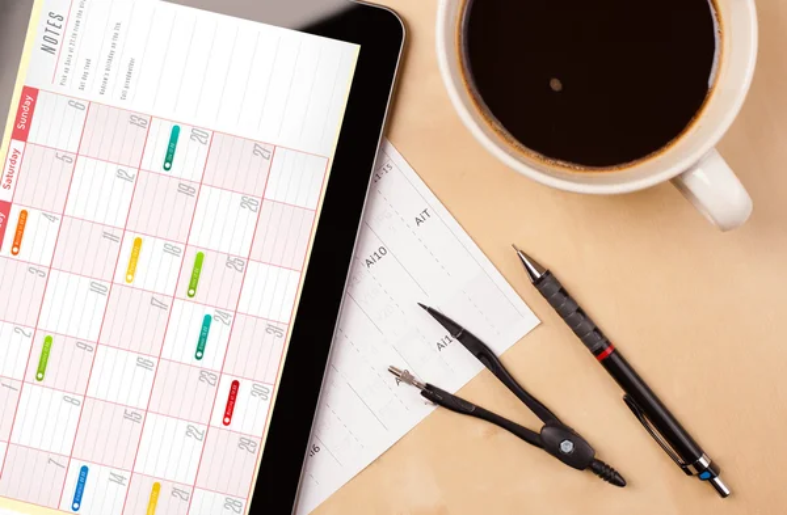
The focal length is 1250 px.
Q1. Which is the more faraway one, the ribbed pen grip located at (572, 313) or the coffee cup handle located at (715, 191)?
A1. ribbed pen grip

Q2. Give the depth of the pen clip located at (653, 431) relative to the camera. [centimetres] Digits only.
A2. 54.4

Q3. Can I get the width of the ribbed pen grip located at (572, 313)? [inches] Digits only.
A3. 0.4

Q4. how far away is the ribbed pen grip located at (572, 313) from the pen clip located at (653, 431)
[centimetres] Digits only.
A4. 6.4

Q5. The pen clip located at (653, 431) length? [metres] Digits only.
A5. 0.043

